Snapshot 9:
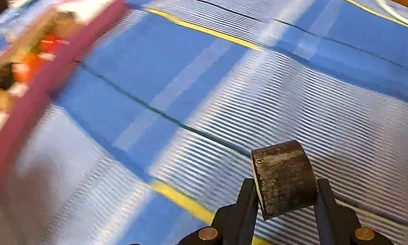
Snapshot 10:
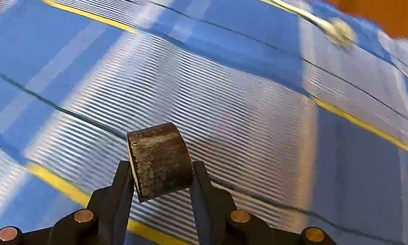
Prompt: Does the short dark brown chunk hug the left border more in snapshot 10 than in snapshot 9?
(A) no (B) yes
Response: B

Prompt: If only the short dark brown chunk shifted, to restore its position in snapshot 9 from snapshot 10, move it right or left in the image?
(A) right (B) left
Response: A

